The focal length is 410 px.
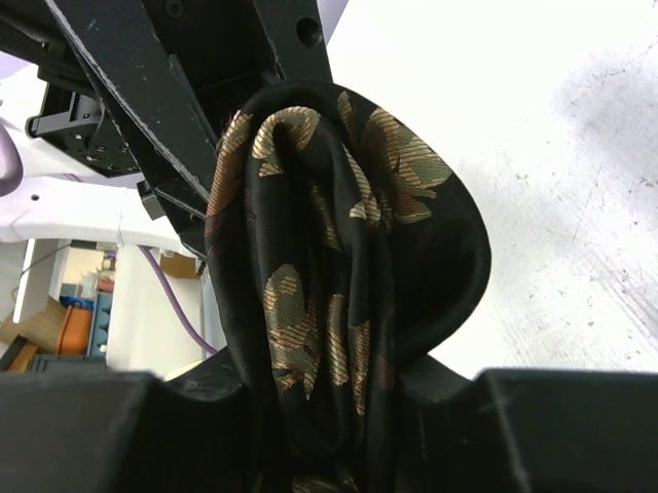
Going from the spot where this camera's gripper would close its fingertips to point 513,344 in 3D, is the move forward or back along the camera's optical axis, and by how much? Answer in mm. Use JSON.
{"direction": "forward", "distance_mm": 115}

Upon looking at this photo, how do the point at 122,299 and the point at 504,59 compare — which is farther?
the point at 122,299

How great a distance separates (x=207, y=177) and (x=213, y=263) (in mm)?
35

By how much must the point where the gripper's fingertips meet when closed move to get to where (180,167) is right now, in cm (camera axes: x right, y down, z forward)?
(-3.7, -4.0, -3.9)

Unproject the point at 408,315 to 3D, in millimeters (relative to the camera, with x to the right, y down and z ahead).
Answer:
(19, 17, 96)

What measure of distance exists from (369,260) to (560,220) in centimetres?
21.6

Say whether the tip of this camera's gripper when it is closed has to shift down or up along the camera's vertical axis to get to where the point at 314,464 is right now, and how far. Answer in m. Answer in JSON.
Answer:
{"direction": "down", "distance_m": 0.025}

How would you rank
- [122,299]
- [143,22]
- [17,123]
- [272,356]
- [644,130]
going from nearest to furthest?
[272,356] → [143,22] → [644,130] → [17,123] → [122,299]

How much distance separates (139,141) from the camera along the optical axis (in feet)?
0.442

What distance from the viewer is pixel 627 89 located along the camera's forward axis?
0.227m

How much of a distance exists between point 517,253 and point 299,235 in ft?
0.758

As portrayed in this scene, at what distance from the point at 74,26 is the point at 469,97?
30.3 centimetres

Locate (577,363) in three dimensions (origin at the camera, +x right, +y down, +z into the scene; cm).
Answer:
(14.3, 6.7, 22.8)

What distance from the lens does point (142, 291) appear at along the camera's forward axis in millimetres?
2813

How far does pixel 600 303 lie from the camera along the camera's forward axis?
222 mm

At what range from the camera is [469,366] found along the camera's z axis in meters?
0.292

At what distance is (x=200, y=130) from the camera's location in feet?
0.361

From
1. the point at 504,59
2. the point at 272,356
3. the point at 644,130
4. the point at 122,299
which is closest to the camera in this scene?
the point at 272,356

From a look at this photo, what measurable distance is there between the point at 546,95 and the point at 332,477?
284 mm

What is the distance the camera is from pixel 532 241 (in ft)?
0.868

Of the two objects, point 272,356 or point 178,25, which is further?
point 178,25

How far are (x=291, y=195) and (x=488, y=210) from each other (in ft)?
0.824

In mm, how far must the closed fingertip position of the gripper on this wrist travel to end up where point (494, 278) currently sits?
182

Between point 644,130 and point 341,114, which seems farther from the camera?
point 644,130

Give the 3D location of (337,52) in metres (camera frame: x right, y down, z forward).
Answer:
(0.015, -0.271, 0.566)

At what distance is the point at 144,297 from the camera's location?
110.49 inches

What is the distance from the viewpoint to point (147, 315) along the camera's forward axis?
2.782 metres
